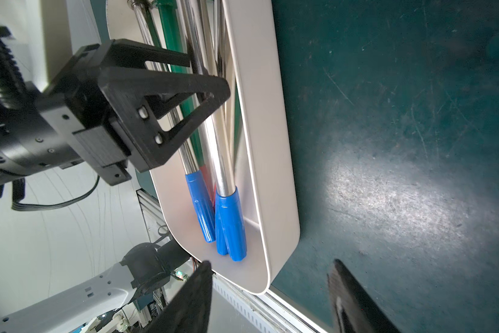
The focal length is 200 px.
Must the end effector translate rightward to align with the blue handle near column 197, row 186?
No.
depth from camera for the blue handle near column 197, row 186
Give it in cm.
32.0
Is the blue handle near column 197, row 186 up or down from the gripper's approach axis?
down
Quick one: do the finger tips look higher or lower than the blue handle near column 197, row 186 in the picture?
Lower.
